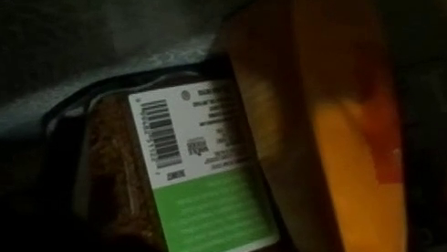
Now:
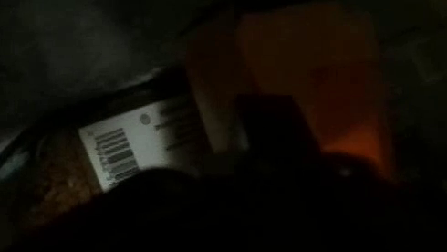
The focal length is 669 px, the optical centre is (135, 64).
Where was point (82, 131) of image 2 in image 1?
[131, 97]
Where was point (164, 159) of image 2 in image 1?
[197, 132]
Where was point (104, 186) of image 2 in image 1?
[143, 147]
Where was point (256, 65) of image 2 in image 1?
[294, 58]
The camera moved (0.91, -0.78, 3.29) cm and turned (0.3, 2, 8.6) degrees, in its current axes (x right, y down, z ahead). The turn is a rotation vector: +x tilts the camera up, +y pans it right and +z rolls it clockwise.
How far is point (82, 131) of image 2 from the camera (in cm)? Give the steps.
Match in image 1: (131, 97)
Lens distortion: small
Without the rotation = (131, 97) rotated by (-0.3, -2, -8.6) degrees = (113, 103)
Shift in x = 113 - 82 = 31 px
Pixels from centre = 113 - 135 = -22 px
Depth = (focal length · move right - pixels from centre · move ahead) / shift = (669 · 0.91 - (-22) · 3.29) / 31 = (608.79 - (-72.38)) / 31 = 681.17 / 31 = 22.0 cm
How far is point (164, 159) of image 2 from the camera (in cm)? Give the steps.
Match in image 1: (197, 132)
Lens distortion: small
Without the rotation = (197, 132) rotated by (-0.3, -2, -8.6) degrees = (183, 127)
Shift in y = 127 - 159 = -32 px
Pixels from centre = 127 - 64 = 63 px
Depth = (focal length · move down - pixels from centre · move ahead) / shift = (669 · (-0.78) - 63 · 3.29) / (-32) = (-521.82 - 207.27) / (-32) = -729.09 / (-32) = 22.8 cm
